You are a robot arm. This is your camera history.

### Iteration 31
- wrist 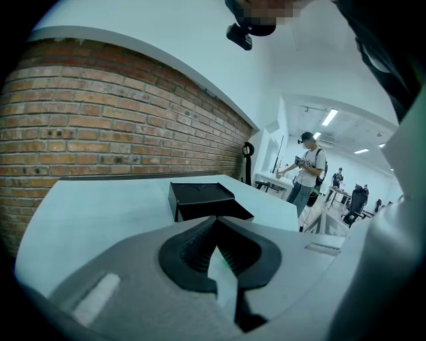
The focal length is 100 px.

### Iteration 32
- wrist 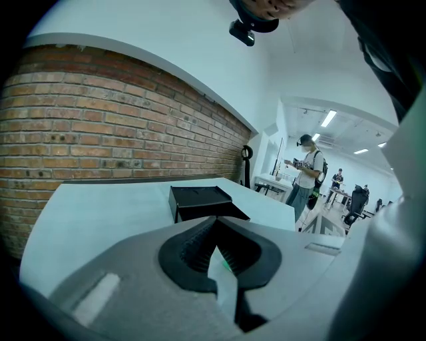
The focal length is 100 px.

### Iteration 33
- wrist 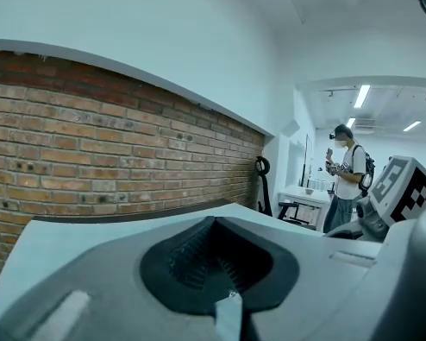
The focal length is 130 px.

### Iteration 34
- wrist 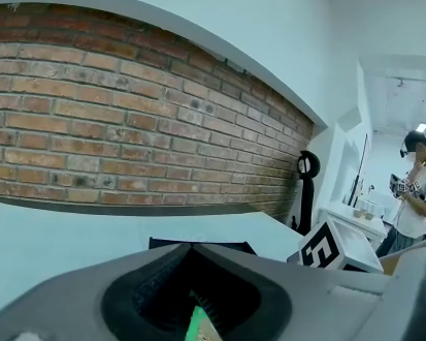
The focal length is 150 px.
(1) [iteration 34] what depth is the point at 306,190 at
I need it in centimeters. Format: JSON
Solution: {"value_cm": 86.7}
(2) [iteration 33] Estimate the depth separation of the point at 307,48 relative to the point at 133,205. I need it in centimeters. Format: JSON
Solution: {"value_cm": 40.5}
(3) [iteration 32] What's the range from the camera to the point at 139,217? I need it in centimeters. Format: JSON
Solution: {"value_cm": 27.1}
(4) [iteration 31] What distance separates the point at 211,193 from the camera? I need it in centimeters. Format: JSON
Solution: {"value_cm": 40.3}
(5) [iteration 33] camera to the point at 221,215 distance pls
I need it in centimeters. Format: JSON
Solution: {"value_cm": 77.3}
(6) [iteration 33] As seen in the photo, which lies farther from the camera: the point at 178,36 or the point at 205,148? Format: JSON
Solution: {"value": "point at 205,148"}
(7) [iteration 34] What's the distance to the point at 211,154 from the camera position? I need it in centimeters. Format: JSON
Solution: {"value_cm": 69.2}
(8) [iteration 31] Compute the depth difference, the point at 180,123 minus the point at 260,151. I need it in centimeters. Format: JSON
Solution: {"value_cm": -82.8}
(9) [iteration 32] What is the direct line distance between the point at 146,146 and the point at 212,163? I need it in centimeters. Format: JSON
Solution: {"value_cm": 61.5}
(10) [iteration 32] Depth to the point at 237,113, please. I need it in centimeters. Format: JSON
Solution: {"value_cm": 90.5}
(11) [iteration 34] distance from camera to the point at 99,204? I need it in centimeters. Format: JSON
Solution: {"value_cm": 46.2}
